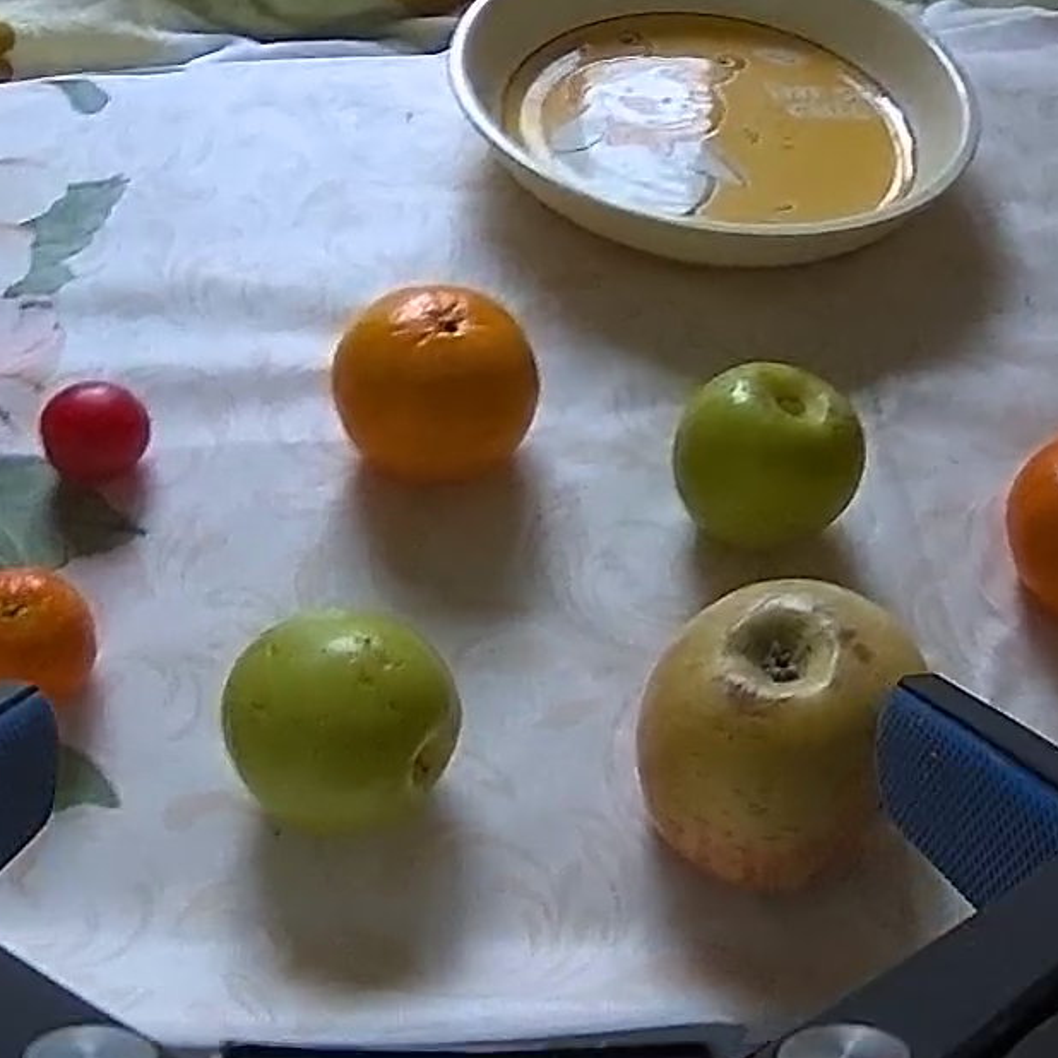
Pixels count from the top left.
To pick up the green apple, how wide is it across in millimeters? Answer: 52
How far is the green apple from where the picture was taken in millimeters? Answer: 258
